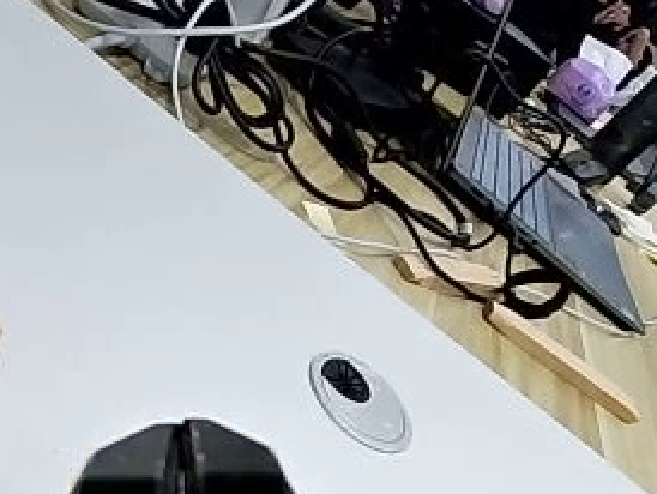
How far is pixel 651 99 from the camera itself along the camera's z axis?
4.155 feet

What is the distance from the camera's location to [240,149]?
0.50 m

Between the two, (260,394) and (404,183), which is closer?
(260,394)

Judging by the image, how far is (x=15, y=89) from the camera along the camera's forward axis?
346 mm

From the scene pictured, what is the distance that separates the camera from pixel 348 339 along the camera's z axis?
14.63 inches

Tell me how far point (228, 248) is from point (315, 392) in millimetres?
88

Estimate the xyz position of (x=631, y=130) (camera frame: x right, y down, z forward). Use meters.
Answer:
(0.445, -0.161, 1.274)

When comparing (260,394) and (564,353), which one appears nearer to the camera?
(260,394)

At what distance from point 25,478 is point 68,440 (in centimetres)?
2.2

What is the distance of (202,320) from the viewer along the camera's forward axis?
0.997ft

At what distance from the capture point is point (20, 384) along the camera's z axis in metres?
0.21

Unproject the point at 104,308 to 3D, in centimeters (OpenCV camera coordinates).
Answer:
(-8.4, 2.2, 26.9)

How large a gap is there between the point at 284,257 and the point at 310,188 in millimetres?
123

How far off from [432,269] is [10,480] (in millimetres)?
372

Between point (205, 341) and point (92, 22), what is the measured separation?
0.875 ft

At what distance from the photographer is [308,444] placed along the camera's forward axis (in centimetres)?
28.8

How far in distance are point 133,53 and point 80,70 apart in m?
0.10

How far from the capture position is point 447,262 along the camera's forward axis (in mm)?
549

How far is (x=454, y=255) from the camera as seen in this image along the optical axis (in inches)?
23.11

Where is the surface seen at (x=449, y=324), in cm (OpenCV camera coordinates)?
(7.6, 5.1, 48.9)
